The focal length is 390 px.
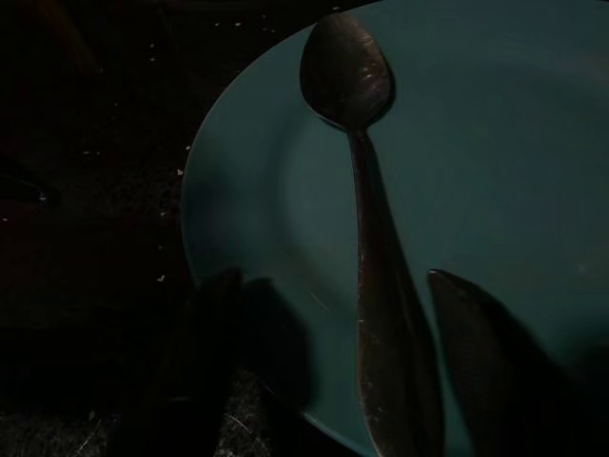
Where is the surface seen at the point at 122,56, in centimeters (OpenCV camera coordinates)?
(-11.5, -10.3, 23.9)

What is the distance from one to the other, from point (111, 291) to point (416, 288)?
107 mm

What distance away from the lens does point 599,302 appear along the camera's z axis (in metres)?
0.11

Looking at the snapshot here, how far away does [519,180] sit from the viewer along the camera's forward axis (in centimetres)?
13.2

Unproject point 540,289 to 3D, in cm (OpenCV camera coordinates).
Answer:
(6.8, 2.0, 11.0)

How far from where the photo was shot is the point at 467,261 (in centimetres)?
11.8

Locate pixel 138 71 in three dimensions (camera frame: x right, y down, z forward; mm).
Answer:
(-99, -88, 225)

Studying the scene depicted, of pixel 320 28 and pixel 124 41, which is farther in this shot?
pixel 124 41

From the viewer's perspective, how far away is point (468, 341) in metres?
0.09

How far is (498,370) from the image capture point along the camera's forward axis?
78 mm

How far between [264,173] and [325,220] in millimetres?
32

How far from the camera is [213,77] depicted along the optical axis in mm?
207

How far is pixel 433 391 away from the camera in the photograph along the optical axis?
8.9cm

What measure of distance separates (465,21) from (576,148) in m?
0.08

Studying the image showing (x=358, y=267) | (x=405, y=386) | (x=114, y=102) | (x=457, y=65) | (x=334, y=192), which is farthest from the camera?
(x=114, y=102)

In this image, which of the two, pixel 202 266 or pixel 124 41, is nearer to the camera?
pixel 202 266

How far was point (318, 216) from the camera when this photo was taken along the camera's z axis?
0.14m

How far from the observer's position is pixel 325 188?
141 millimetres

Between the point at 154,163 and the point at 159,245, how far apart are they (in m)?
0.05

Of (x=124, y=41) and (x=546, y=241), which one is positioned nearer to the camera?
(x=546, y=241)

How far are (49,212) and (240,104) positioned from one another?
97 mm

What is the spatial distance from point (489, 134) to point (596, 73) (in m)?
0.06

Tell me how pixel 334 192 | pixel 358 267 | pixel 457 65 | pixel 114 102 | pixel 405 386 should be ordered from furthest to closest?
pixel 114 102, pixel 457 65, pixel 334 192, pixel 358 267, pixel 405 386
